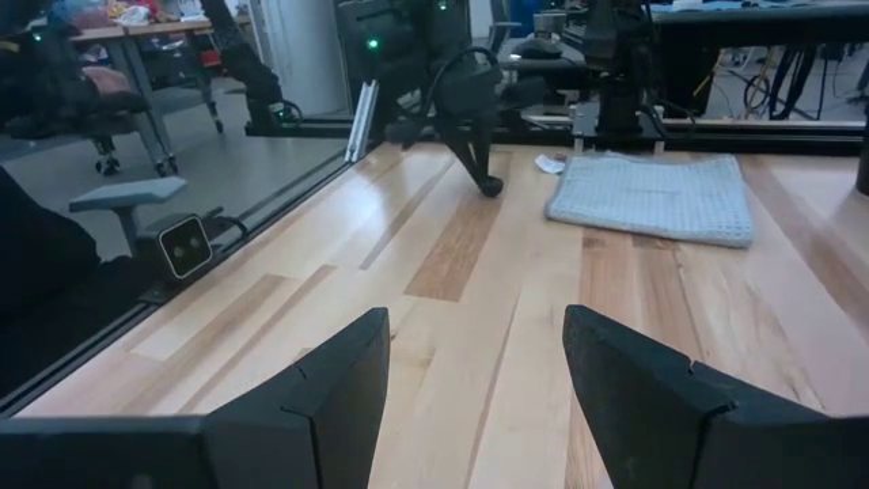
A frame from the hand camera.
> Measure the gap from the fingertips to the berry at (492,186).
From the fingertips, the distance to the berry at (492,186) comes to 41.1 cm.
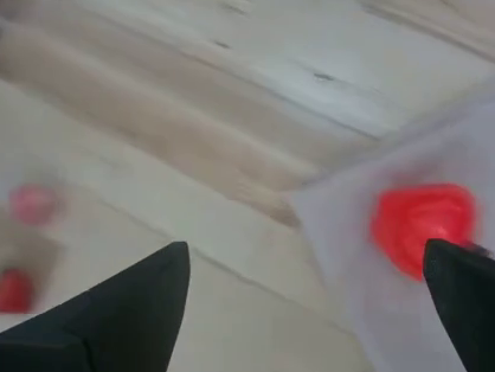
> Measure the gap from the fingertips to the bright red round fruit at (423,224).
From the fingertips, the distance to the bright red round fruit at (423,224) comes to 11.9 cm.
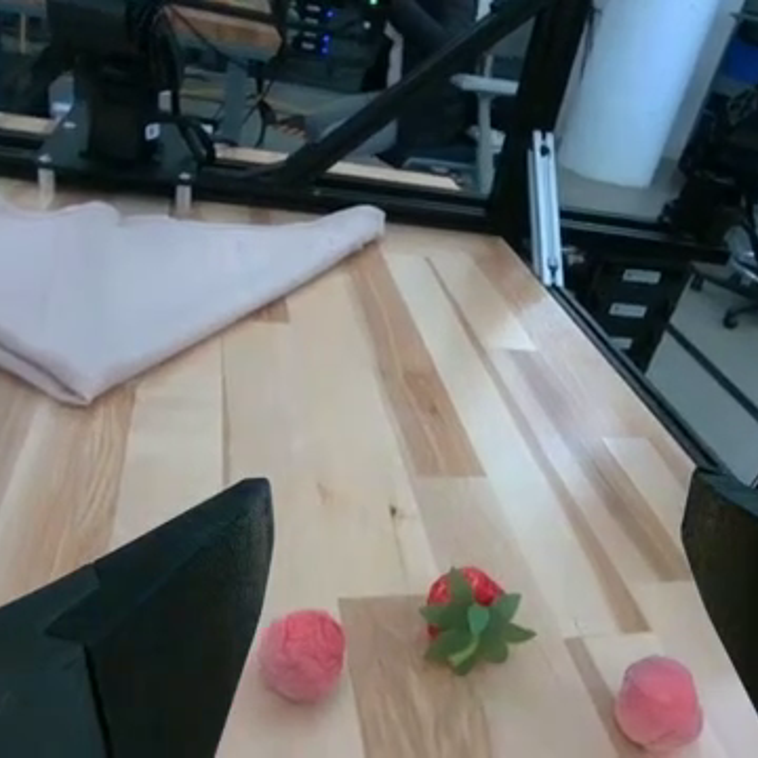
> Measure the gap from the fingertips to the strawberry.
From the fingertips, the distance to the strawberry comes to 15.0 cm.
